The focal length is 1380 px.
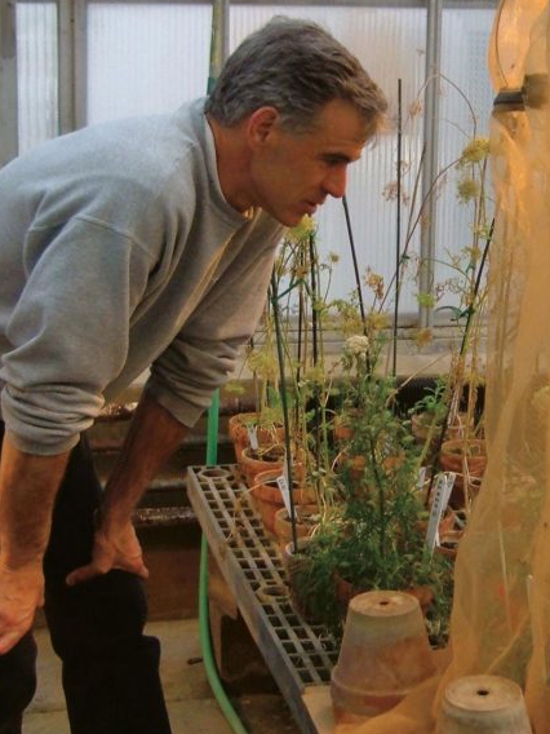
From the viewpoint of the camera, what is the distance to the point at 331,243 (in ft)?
14.6

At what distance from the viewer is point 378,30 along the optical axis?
172 inches

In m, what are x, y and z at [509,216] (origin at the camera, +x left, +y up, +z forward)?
(-0.33, 0.22, 1.95)

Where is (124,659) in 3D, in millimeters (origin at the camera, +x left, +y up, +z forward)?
(262, -513, 2466)

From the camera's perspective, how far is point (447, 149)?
4.39 meters

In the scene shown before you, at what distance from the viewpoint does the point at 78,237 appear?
1.85 m

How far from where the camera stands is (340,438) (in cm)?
322

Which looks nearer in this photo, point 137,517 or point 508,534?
point 508,534

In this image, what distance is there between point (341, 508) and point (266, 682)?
35.0 inches

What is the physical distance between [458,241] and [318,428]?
1317mm

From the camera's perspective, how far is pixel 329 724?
212cm

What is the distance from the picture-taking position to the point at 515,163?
76.4 inches

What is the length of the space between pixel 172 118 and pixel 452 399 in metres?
1.20

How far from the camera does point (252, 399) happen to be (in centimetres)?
410

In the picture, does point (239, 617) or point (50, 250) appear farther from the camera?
point (239, 617)

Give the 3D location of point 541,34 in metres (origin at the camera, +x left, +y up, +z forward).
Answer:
(-0.36, 0.45, 1.84)

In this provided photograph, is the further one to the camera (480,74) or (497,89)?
(480,74)

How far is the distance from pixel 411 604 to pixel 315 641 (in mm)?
356

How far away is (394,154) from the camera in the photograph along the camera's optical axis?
4.41m

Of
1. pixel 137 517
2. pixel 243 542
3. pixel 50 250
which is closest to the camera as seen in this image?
pixel 50 250

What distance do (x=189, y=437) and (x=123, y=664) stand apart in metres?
1.75

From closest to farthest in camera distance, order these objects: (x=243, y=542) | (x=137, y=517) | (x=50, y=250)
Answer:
1. (x=50, y=250)
2. (x=243, y=542)
3. (x=137, y=517)

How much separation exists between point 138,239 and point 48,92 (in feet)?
8.17
